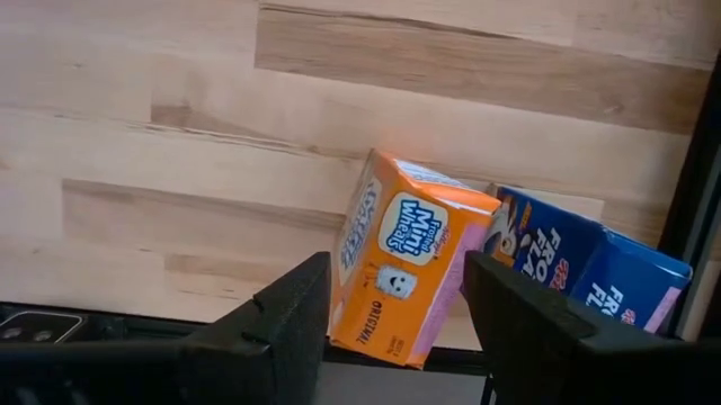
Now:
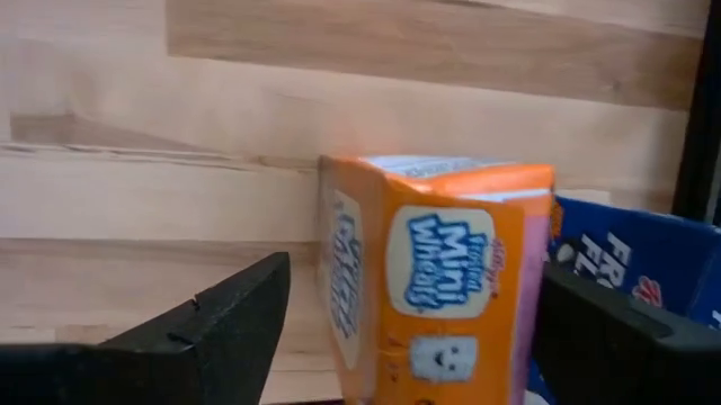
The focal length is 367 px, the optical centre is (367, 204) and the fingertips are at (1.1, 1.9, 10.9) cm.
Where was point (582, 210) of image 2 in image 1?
[543, 211]
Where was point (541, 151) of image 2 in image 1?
[543, 160]
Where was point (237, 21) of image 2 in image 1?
[304, 44]
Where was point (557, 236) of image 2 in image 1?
[523, 228]
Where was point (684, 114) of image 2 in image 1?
[686, 137]
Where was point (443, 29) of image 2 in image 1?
[465, 55]
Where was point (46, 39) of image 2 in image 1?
[176, 54]
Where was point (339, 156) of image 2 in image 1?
[382, 152]
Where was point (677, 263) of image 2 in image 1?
[580, 250]
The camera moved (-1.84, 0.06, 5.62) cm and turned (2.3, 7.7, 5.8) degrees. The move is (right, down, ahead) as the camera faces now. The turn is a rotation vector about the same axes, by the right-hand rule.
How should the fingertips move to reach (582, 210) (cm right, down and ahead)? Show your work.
Same point in image 1: (543, 211)
Lens distortion: small
With the camera's turn undone = (543, 211) rotated by (-2.3, -7.7, -5.8) degrees = (486, 210)
Shift in x = 486 − 582 = -96 px
Pixels from centre = 486 − 367 = 119 px
Depth = (focal length × move right − pixels from centre × move ahead) / shift = (367 × (-1.84) − 119 × 5.62) / (-96) = (-675.28 − 668.78) / (-96) = -1344.06 / (-96) = 14.0 cm
Right of the camera = (x − centre x) × depth / focal length = (582 − 367) × 14.0 / 367 = 8.2 cm
Down from the camera = (y − centre y) × depth / focal length = (210 − 204) × 14.0 / 367 = 0.2 cm
From the fingertips = (right, down, depth) − fingertips = (8.2, 0.2, 14.0) − (1.1, 1.9, 10.9) = (7.1, -1.7, 3.1) cm
Is that point where the fingertips would close? no
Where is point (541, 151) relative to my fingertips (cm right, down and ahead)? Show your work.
Same point in image 1: (543, 160)
Lens distortion: small
With the camera's turn undone = (543, 160) rotated by (-2.3, -7.7, -5.8) degrees = (481, 163)
Shift in x = 481 − 541 = -60 px
Pixels from centre = 481 − 367 = 114 px
Depth = (focal length × move right − pixels from centre × move ahead) / shift = (367 × (-1.84) − 114 × 5.62) / (-60) = (-675.28 − 640.68) / (-60) = -1315.96 / (-60) = 21.9 cm
Right of the camera = (x − centre x) × depth / focal length = (541 − 367) × 21.9 / 367 = 10.4 cm
Down from the camera = (y − centre y) × depth / focal length = (151 − 204) × 21.9 / 367 = -3.2 cm
From the fingertips = (right, down, depth) − fingertips = (10.4, -3.2, 21.9) − (1.1, 1.9, 10.9) = (9.3, -5.1, 11.0) cm
Is that point where the fingertips would close? no
